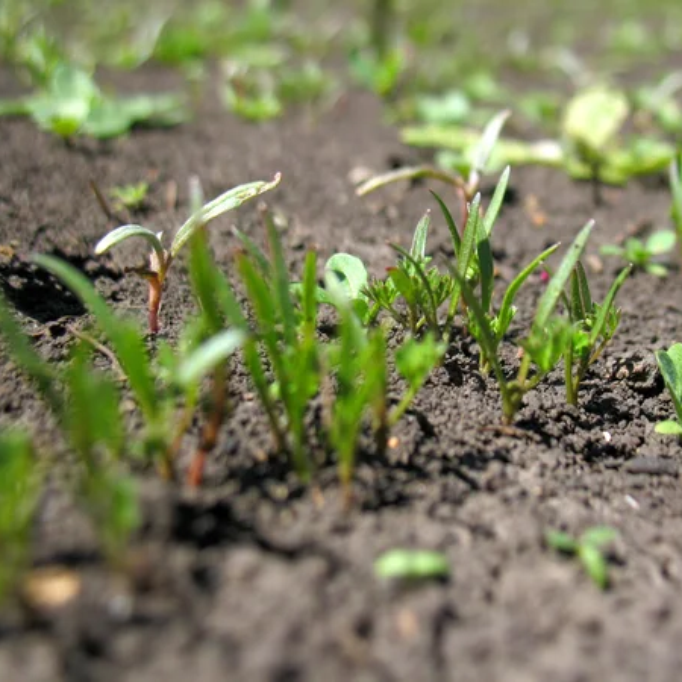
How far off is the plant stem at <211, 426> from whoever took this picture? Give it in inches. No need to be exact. 6 in.
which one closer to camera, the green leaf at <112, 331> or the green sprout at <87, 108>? The green leaf.
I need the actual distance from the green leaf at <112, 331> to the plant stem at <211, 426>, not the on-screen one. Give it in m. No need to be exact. 0.02 m.
